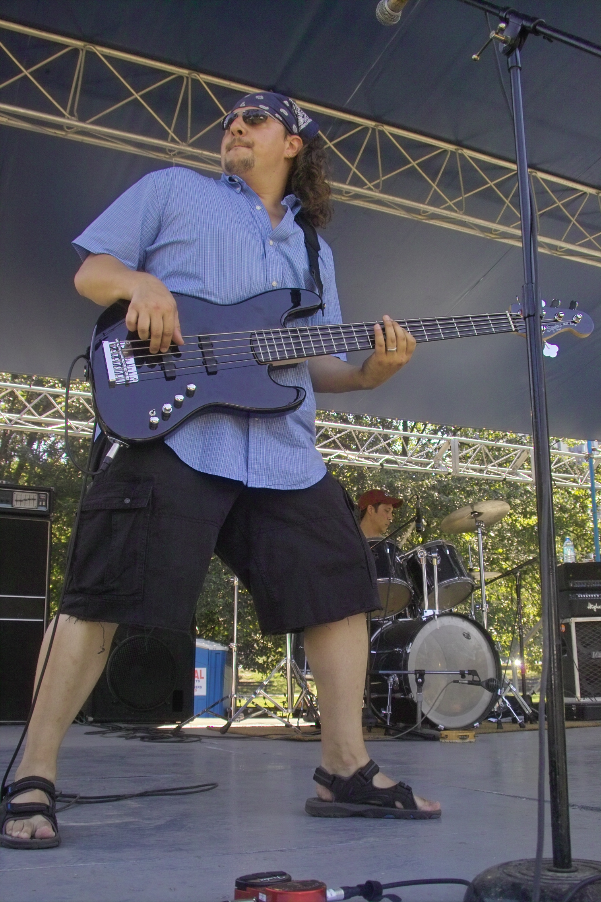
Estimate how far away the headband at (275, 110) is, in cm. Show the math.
Opposite edges: (241, 97), (319, 129)
True size ≈ 21.0 cm
Size in pixels = √((319 - 241)² + (129 - 97)²) = 84 px
Focal length ≈ 850 px
Depth = focal length · true size / size in pixels = 850 · 21.0 / 84 = 212.5 cm
